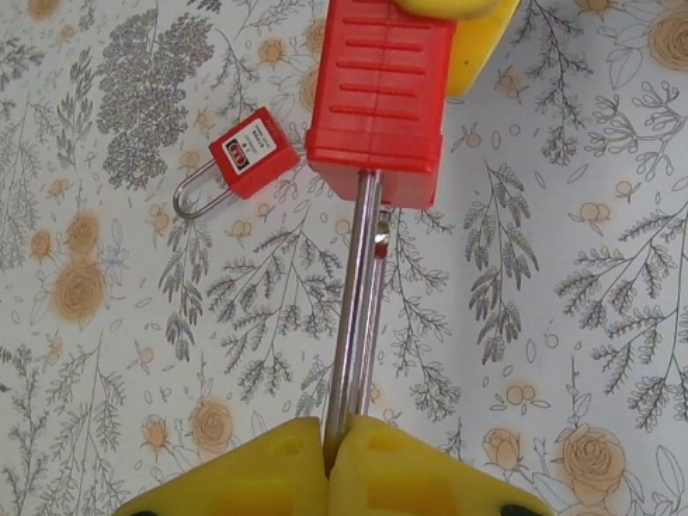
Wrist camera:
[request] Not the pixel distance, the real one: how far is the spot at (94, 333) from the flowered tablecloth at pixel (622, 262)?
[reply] approx. 31.9 cm
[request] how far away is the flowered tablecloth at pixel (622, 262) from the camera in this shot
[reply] approx. 27.5 cm
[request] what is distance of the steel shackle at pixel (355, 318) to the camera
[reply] approx. 8.4 cm
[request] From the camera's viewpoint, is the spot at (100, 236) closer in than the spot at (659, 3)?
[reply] nope
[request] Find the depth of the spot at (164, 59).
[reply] approx. 40.5 cm
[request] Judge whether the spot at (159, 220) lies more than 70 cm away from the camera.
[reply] nope
